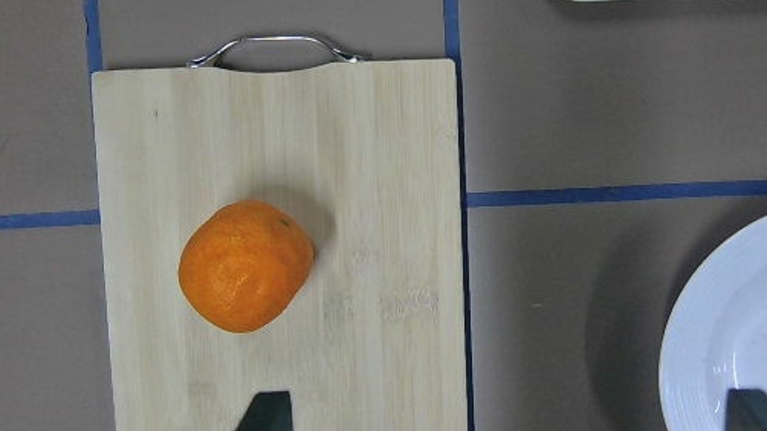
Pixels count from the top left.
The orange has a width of 72 mm.
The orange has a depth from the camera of 419 mm.
